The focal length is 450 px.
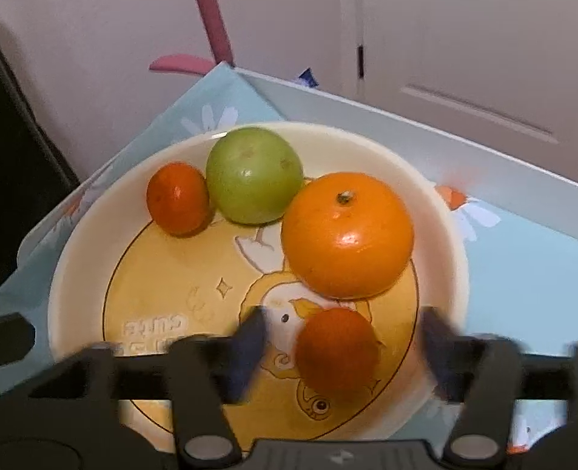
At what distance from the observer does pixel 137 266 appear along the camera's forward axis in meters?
0.249

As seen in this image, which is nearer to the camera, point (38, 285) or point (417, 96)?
point (38, 285)

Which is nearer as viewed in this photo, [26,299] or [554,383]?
[554,383]

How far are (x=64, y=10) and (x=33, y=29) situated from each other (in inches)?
2.47

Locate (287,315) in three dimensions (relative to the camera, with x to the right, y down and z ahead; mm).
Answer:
(-1, 39, 220)

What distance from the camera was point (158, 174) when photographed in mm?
247

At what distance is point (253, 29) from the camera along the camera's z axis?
0.986 meters

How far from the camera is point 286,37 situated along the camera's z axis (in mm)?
1091

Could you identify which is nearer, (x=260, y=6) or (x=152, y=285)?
(x=152, y=285)

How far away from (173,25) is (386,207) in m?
0.769

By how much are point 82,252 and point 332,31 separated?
119.5 centimetres

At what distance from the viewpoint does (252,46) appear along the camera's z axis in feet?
3.310

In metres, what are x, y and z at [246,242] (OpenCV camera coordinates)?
(-0.024, 0.004, 0.252)

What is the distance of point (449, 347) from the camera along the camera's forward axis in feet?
0.321

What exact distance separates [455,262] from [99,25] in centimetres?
72.2

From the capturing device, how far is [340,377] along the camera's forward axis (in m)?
0.169

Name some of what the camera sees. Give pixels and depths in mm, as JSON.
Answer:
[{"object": "round green apple", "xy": [253, 173], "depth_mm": 228}, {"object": "stem nub", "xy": [345, 197], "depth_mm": 195}, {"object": "pale blue daisy-print cloth", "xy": [546, 273], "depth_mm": 216}, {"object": "small dark-orange mandarin", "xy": [179, 198], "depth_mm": 239}]

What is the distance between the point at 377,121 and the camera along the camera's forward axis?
0.260 metres
